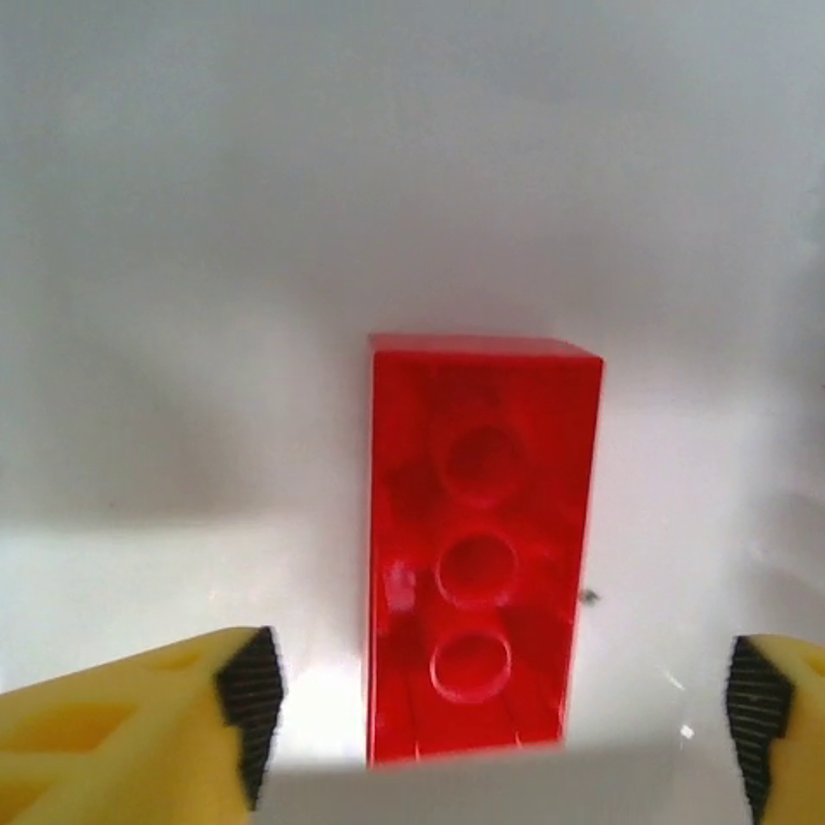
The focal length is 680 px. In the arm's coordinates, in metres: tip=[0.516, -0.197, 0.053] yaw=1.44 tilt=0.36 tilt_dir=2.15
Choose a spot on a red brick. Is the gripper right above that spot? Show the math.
Red brick: at (480, 549)
Where the gripper would land: (490, 635)
Gap right in the picture ≈ -0.001 m
Gap up in the picture ≈ 0.014 m
Picture right, in the arm's axes = (cos(yaw), sin(yaw)) = (cos(1.44), sin(1.44)) = (0.130, 0.991)
Picture up, in the arm's axes = (-sin(yaw), cos(yaw)) = (-0.991, 0.130)
Move = gap right · picture right + gap up · picture up = -0.001 · (0.130, 0.991) + 0.014 · (-0.991, 0.130) = (-0.014, 0.001) m
Goal = tip + move = (0.516, -0.197) + (-0.014, 0.001) = (0.502, -0.196) m
Distance to move = √((-0.014)² + 0.001²) = 0.014 m
Lined up (within 0.02 m)? 0.014 < 0.02, so yes
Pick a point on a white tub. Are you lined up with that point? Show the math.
White tub: at (511, 172)
Where the gripper would land: (490, 635)
Gap right in the picture ≈ 0.009 m
Gap up in the picture ≈ 0.069 m
Picture right, in the arm's axes = (cos(yaw), sin(yaw)) = (cos(1.44), sin(1.44)) = (0.130, 0.991)
Picture up, in the arm's axes = (-sin(yaw), cos(yaw)) = (-0.991, 0.130)
Move = gap right · picture right + gap up · picture up = 0.009 · (0.130, 0.991) + 0.069 · (-0.991, 0.130) = (-0.067, 0.018) m
Goal = tip + move = (0.516, -0.197) + (-0.067, 0.018) = (0.449, -0.179) m
Distance to move = √((-0.067)² + 0.018²) = 0.069 m
Lined up (within 0.02 m)? 0.069 ≥ 0.02, so no
